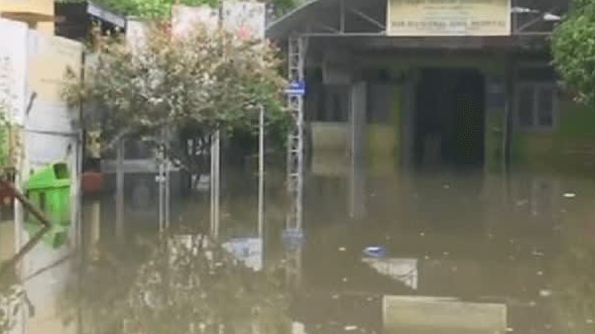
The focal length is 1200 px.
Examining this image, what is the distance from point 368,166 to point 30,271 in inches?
674

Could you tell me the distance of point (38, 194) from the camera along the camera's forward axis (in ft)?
52.4

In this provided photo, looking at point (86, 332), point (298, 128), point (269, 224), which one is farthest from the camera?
point (298, 128)

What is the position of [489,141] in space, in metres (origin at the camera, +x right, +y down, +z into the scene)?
(4.60, -0.63, 29.20)

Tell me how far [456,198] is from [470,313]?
9.82 metres

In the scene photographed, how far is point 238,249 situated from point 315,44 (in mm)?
14804

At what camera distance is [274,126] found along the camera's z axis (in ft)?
79.2

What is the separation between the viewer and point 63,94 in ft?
55.3

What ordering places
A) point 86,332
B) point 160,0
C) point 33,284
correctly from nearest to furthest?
point 86,332
point 33,284
point 160,0

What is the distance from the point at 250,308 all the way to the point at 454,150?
23.4 m

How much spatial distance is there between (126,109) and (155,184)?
12.0 feet

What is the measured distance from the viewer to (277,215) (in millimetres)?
15928

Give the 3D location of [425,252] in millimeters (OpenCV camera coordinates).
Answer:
(1311, 872, 12461)

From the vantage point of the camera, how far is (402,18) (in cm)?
2385

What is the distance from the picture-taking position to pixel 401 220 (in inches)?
609

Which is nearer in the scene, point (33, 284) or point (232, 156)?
point (33, 284)

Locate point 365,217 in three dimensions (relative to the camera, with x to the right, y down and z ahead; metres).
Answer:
(0.88, 0.65, 15.71)

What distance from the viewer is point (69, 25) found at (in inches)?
794

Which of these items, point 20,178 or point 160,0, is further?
point 160,0

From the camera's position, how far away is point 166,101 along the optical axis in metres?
17.1

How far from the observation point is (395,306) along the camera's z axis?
9364 millimetres

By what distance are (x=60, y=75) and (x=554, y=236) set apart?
7.18 meters

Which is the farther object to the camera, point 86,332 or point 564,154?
point 564,154
